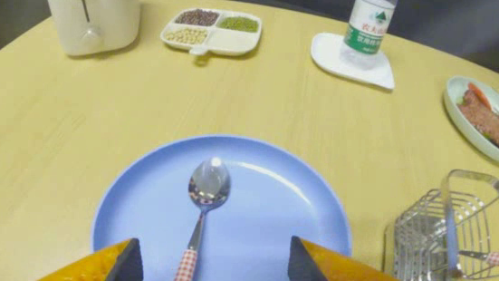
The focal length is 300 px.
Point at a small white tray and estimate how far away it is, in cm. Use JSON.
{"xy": [226, 42], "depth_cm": 44.0}
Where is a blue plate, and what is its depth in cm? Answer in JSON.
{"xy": [283, 205], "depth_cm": 25.5}
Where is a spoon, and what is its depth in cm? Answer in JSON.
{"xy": [210, 179], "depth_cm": 26.4}
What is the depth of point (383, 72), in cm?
42.2
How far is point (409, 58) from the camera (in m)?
0.486
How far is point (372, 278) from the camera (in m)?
0.093
